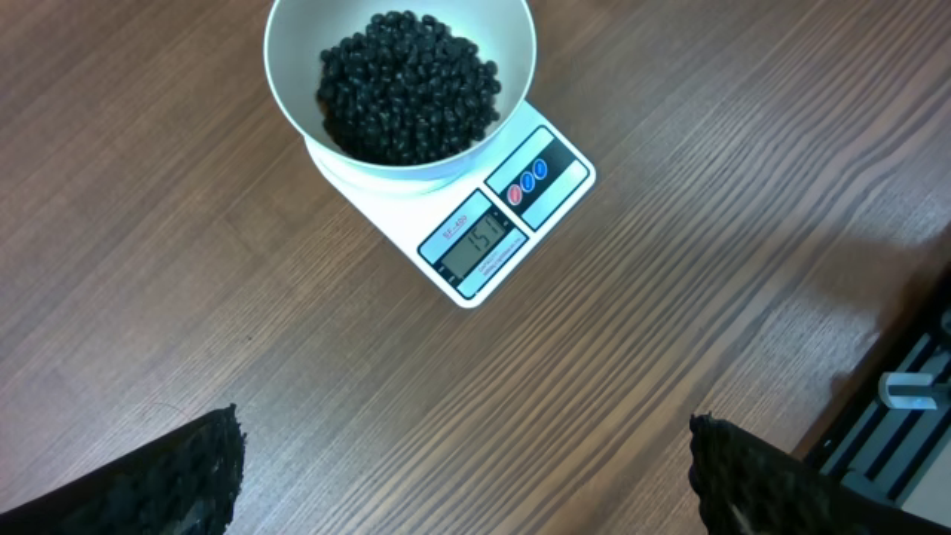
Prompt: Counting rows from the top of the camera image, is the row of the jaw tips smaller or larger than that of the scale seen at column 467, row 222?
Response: larger

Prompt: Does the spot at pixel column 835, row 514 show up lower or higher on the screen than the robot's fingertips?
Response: lower

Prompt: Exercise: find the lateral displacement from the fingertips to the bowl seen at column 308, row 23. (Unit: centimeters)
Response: 11.3 cm left

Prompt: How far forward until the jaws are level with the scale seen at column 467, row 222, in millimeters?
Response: 269 mm

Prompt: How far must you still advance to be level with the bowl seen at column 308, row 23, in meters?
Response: 0.289 m

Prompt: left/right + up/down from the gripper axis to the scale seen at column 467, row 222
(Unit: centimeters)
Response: 0.7 cm left / 5.6 cm down

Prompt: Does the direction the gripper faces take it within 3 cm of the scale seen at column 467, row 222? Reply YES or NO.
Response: NO

